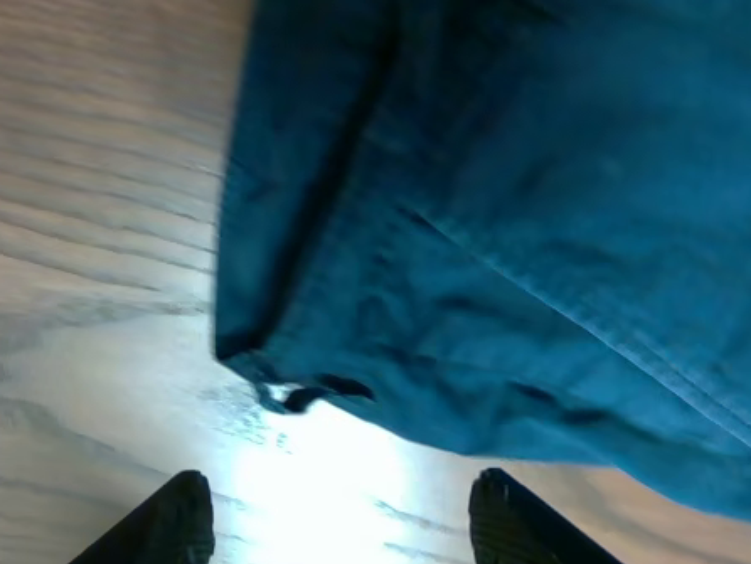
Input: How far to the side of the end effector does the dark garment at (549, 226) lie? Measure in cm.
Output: right by 5.8 centimetres
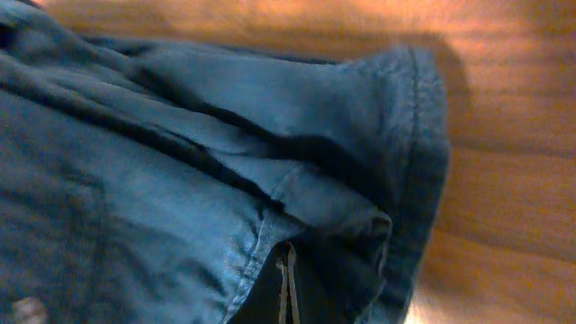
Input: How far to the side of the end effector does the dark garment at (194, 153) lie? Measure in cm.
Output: left by 3.9 centimetres
